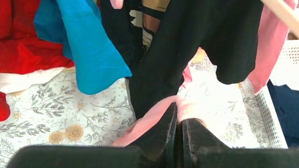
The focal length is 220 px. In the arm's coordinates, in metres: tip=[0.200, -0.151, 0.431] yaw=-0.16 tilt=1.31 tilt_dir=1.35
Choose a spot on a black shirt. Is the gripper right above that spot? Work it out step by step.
Black shirt: at (210, 9)
Going straight down, the gripper lands at: (141, 161)
Error right in the picture ≈ 0.060 m
Error up in the picture ≈ 0.165 m
Picture right, in the arm's axes = (cos(yaw), sin(yaw)) = (cos(-0.16), sin(-0.16)) = (0.987, -0.159)
Picture up, in the arm's axes = (-sin(yaw), cos(yaw)) = (0.159, 0.987)
Move = error right * picture right + error up * picture up = 0.060 * (0.987, -0.159) + 0.165 * (0.159, 0.987) = (0.085, 0.153) m
Goal = tip + move = (0.200, -0.151) + (0.085, 0.153) = (0.285, 0.002) m
Distance to move = sqrt(0.085^2 + 0.153^2) = 0.175 m
Lined up (within 0.02 m)? 0.175 >= 0.02, so no
